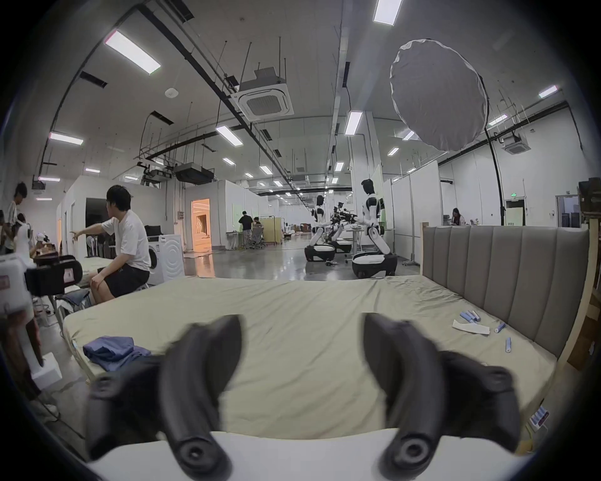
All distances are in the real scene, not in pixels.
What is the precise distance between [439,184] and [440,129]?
163.0 cm

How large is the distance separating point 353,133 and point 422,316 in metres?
5.173

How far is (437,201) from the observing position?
214.7 centimetres

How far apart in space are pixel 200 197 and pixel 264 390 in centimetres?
833.7

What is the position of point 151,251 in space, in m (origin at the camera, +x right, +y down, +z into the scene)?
(-2.432, 0.185, 2.242)

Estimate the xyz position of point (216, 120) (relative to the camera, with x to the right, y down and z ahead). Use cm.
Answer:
(-305.4, -434.3, 504.2)

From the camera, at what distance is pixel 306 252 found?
165.54 inches

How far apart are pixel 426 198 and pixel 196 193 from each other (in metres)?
8.336

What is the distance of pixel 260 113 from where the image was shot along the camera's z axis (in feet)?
9.967

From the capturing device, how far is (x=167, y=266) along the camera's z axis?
7.728 ft

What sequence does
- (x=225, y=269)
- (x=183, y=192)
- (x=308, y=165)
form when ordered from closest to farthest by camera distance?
(x=225, y=269)
(x=183, y=192)
(x=308, y=165)

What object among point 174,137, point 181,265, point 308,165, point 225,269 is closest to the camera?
point 181,265

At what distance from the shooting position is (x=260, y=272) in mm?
3594

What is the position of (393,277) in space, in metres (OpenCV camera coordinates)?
(0.646, 0.256, 1.107)

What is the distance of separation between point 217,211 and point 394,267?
272.98 inches

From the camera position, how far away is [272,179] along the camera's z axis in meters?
8.323

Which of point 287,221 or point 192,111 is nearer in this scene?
point 192,111

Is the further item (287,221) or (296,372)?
(287,221)

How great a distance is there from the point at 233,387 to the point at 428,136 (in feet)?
5.648

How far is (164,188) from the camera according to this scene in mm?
6235

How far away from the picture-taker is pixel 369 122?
218.28 inches

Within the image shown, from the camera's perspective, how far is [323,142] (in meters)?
7.185

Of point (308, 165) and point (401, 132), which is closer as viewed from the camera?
point (401, 132)
